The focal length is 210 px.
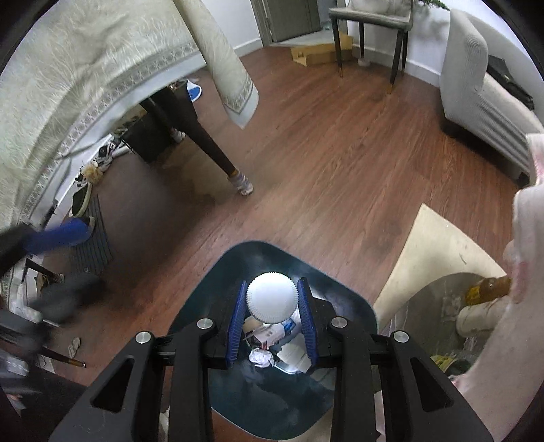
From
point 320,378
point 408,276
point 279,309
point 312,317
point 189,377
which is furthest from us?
point 408,276

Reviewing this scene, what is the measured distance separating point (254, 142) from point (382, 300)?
0.685 m

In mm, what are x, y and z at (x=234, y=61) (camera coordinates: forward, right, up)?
(253, -60, 272)

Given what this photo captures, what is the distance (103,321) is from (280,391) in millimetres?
701

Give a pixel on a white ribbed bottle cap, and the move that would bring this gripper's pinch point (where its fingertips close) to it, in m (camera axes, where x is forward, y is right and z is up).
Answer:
(272,300), offset (-0.019, -0.001, -0.002)

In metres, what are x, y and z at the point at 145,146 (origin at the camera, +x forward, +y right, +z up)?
(0.785, -0.584, 0.384)

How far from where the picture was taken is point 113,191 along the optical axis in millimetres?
859

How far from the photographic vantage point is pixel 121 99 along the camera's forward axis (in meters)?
0.201

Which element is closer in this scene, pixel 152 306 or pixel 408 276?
pixel 408 276

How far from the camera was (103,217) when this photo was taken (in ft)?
2.599

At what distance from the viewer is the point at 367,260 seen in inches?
19.40

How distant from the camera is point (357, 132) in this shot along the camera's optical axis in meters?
0.688

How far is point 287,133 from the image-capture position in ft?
2.444

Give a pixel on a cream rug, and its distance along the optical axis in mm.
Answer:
(442,259), 436 mm

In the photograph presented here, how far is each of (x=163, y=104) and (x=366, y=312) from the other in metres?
0.498

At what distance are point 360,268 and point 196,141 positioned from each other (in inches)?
20.24

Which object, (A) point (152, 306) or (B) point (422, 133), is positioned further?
(B) point (422, 133)

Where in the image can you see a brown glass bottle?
(489, 288)

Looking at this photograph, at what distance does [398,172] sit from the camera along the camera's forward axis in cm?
58.2

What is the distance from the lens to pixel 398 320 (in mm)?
305
